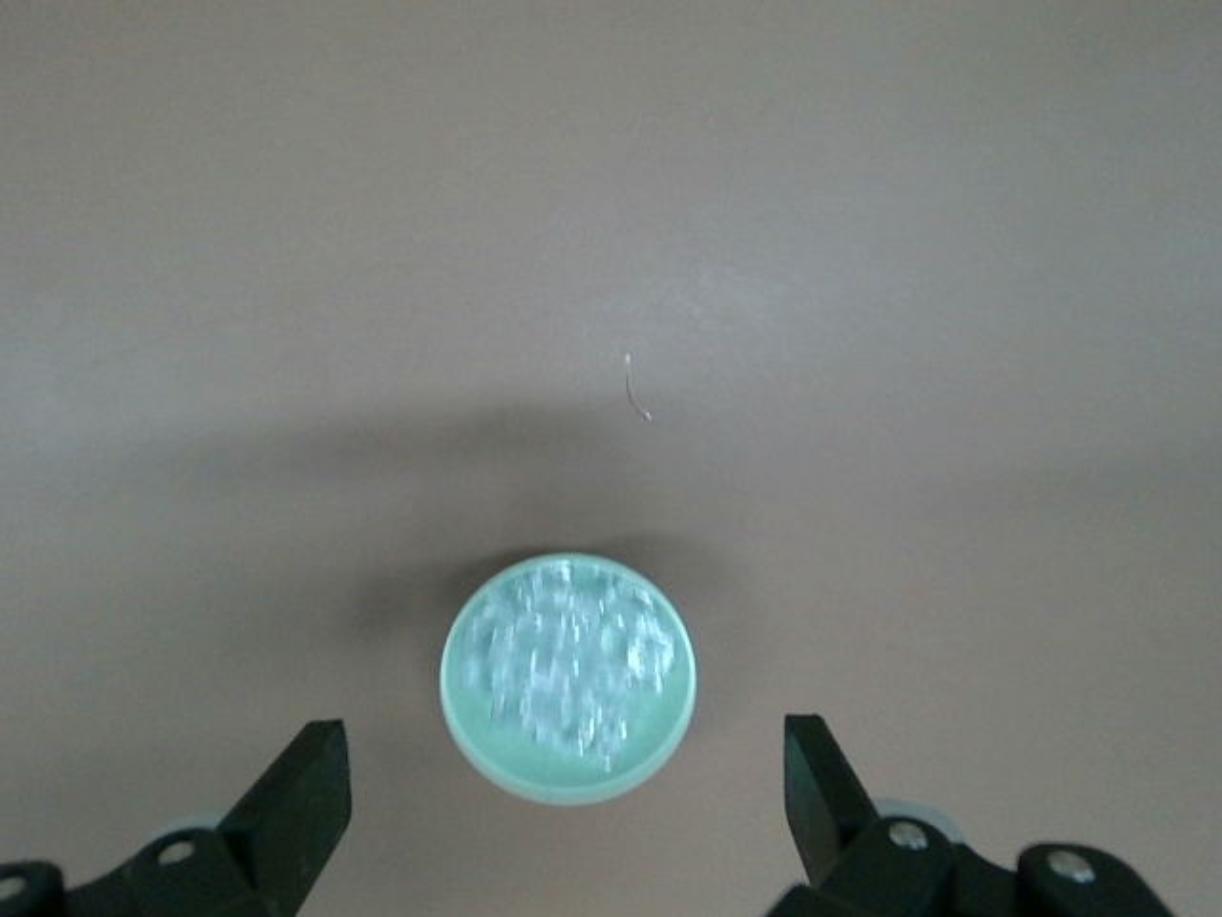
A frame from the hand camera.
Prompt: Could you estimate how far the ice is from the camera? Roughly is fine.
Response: about 40 cm

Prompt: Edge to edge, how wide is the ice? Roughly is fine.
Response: about 10 cm

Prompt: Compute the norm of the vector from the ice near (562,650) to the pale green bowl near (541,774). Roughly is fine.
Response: about 7 cm

